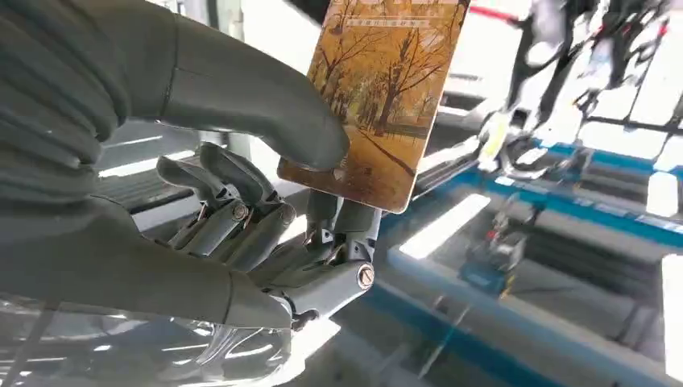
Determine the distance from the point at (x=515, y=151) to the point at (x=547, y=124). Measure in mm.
Best guess: 287 millimeters.
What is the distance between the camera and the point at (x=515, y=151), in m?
Looks like 1.901 meters.
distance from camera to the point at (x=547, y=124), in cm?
Estimated at 163.1 centimeters.
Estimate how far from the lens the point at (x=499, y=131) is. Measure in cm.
The camera is 183.2 centimeters from the point at (x=499, y=131).
